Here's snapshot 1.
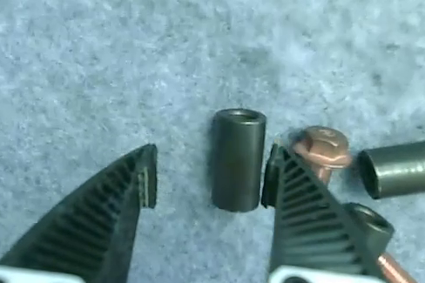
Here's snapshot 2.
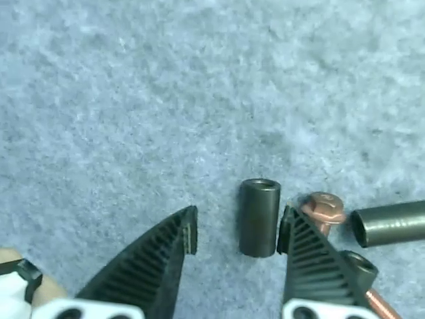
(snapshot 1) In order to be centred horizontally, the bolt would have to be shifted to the left.
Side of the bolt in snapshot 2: right.
